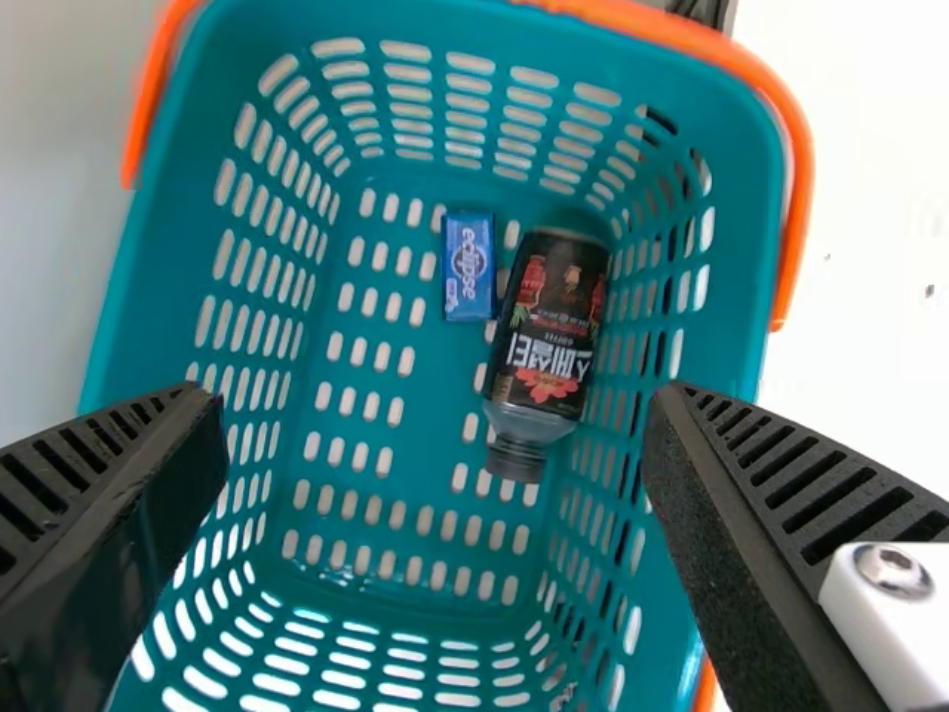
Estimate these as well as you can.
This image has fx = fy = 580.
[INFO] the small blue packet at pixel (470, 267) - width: 36 mm
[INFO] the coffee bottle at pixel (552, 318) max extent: 160 mm
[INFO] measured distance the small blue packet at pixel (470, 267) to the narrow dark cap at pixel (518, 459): 134 mm
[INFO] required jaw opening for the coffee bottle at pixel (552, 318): 63 mm
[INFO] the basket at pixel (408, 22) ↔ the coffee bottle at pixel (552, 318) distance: 181 mm
